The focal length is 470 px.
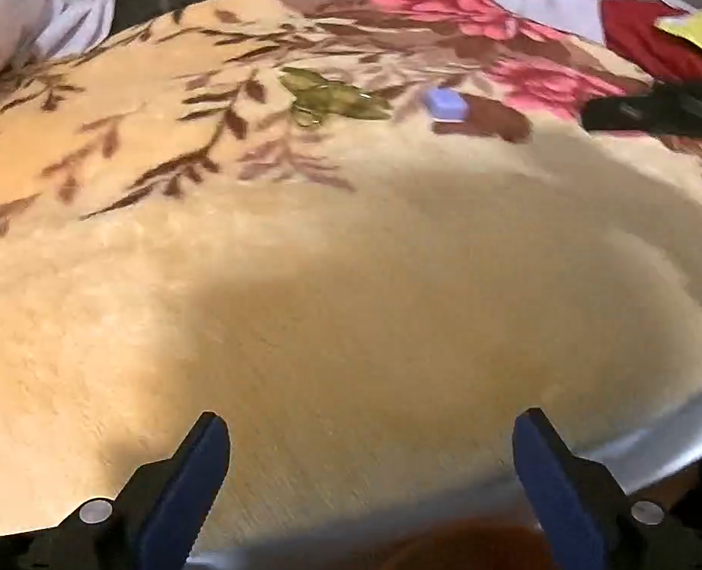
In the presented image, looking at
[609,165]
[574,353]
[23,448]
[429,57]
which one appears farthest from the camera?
[429,57]

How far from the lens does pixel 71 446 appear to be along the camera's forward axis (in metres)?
0.141

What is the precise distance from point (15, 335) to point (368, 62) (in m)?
0.424

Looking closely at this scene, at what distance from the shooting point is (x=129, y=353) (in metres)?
0.166

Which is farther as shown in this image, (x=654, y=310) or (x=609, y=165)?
(x=609, y=165)

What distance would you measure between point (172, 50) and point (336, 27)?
21.2 cm

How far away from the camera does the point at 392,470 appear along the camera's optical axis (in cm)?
15.8

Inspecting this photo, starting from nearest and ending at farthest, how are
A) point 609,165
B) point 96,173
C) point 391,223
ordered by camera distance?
point 391,223 < point 96,173 < point 609,165

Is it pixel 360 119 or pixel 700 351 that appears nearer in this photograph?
pixel 700 351

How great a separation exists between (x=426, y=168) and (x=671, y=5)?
0.695 m

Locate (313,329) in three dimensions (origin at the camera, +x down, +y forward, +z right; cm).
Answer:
(1.7, 17.5, -1.4)

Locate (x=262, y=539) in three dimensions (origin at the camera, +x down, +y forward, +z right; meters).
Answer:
(0.094, 0.154, -0.034)

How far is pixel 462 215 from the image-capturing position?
22.6 centimetres

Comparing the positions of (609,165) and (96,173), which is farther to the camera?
(609,165)

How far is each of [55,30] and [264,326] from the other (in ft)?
2.052

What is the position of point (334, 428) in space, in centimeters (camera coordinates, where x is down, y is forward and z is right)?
(4.9, 15.6, -0.6)

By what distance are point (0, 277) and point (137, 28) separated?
527 millimetres

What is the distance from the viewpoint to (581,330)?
0.177m

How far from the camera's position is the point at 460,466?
165 millimetres

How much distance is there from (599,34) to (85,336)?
775 mm

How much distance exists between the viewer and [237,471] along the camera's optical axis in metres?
0.149

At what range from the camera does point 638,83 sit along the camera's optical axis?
51.6 cm

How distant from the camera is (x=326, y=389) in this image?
161 mm
